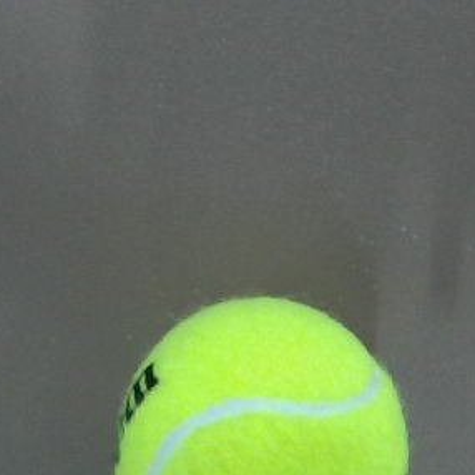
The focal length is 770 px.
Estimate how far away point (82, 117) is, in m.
0.211
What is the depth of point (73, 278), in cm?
21.5
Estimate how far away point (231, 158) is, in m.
0.212
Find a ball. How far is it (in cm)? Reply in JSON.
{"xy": [261, 434], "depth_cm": 15.3}
